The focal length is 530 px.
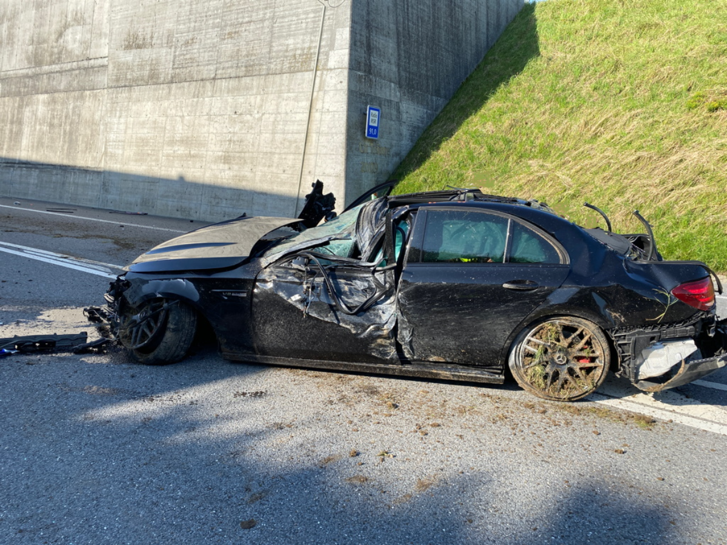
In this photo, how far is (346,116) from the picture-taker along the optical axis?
14891 millimetres

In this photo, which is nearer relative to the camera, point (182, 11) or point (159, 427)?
point (159, 427)

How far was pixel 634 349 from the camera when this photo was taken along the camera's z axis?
147 inches

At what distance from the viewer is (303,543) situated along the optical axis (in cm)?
237

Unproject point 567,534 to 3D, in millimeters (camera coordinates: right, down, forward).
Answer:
(957, 1226, 2479)

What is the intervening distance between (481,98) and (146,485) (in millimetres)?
17868

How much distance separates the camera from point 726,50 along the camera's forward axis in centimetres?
1488

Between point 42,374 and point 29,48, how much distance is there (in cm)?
2785

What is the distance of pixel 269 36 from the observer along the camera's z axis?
1652cm

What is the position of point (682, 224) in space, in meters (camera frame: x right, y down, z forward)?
(6.39, -0.96, 10.61)

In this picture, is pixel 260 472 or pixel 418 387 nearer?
pixel 260 472

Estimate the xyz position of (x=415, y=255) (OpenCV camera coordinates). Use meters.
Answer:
(0.40, -0.13, 4.08)

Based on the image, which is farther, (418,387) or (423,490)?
(418,387)

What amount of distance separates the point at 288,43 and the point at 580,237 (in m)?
14.4

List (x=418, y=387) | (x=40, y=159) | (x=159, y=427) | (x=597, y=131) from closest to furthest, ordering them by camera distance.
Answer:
(x=159, y=427), (x=418, y=387), (x=597, y=131), (x=40, y=159)

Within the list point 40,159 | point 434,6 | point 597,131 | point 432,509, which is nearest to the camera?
point 432,509

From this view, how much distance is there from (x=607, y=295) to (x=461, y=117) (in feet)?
49.4

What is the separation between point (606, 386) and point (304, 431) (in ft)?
8.30

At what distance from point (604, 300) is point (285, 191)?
42.6 ft

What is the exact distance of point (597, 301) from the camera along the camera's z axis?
149 inches

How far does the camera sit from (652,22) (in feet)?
57.8

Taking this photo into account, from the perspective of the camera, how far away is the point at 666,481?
9.68 feet

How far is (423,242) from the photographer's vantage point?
4102 millimetres
